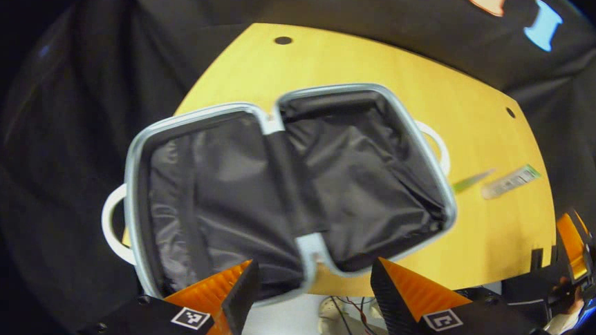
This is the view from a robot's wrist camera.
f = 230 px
From the camera, how far is the suitcase near (290, 186)?
a) 68.0 centimetres
b) 26.8 centimetres
c) 42.7 centimetres
d) 108.2 centimetres
b
From the camera, how far is point (336, 135)?
a) 71.7 centimetres
b) 10.5 centimetres
c) 37.8 centimetres
d) 20.0 centimetres
c
From the camera, how far is point (390, 104)?
a) 72.9 centimetres
b) 18.2 centimetres
c) 36.5 centimetres
c
From the camera, how far is point (371, 77)?
a) 49.3 centimetres
b) 82.2 centimetres
a
From the camera, how far is point (240, 83)?
a) 65.0 centimetres
b) 94.3 centimetres
c) 44.9 centimetres
c
From the camera, how far is point (310, 129)?
a) 38.5 centimetres
b) 21.6 centimetres
a
What's the depth of point (209, 261) in this frame?
a) 23.9 centimetres
b) 12.3 centimetres
a
I need to know: is point (491, 208) over 28 centimetres from the camera?
a) Yes
b) No
a
